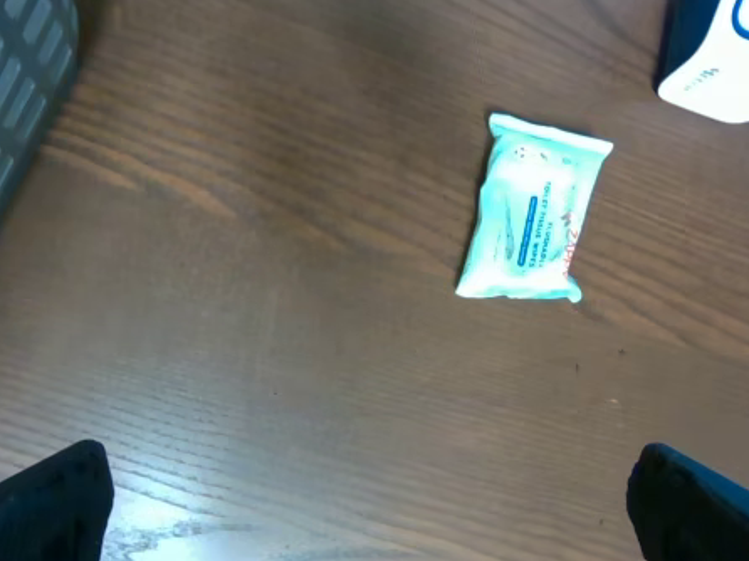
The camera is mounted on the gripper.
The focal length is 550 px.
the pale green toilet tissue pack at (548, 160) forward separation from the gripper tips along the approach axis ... 294 millimeters.
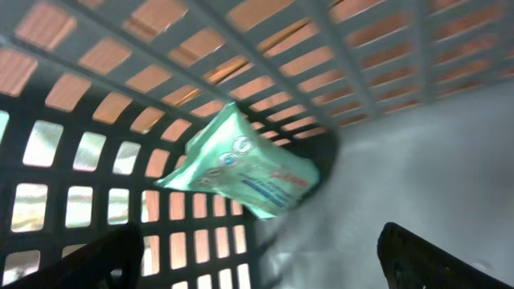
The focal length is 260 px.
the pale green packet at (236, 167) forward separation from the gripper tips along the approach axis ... 89 millimeters.
